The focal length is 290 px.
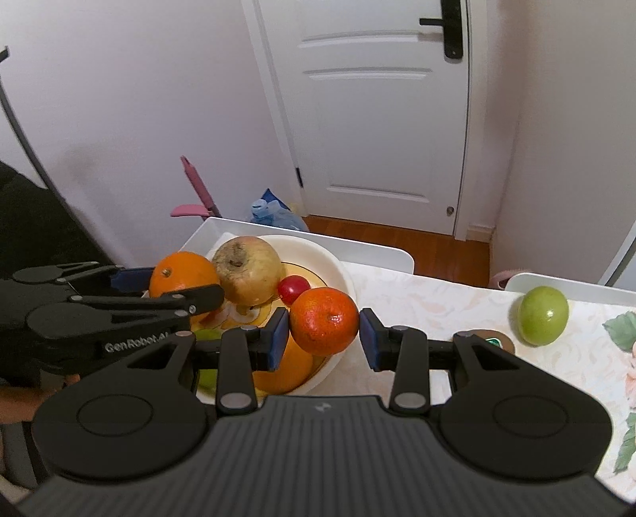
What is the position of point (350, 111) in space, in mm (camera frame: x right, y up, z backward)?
(117, 530, -1097)

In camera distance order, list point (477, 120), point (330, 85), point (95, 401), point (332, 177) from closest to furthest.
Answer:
1. point (95, 401)
2. point (477, 120)
3. point (330, 85)
4. point (332, 177)

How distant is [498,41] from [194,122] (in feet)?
3.42

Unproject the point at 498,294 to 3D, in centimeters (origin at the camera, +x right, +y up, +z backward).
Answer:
(18.7, -5.3, -27.1)

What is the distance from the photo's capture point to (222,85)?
922 millimetres

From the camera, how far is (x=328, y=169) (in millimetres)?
1353

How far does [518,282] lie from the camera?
25.4cm

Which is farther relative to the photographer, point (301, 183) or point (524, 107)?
point (301, 183)

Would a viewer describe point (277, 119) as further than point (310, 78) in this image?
Yes

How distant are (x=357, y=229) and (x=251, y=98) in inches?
31.67

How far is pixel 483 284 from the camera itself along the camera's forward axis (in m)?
1.13

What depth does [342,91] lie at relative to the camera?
1045 millimetres

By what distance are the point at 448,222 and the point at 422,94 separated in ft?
2.00

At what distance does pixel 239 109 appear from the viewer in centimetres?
104.1

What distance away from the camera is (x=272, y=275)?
0.937 feet

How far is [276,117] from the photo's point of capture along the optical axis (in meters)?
1.23

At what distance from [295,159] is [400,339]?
1.36 m

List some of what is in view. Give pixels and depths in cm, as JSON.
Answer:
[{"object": "white door", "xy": [378, 119], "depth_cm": 107.7}, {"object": "tangerine", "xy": [324, 321], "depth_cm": 13.2}, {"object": "floral-clothed table", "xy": [437, 302], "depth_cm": 28.2}]
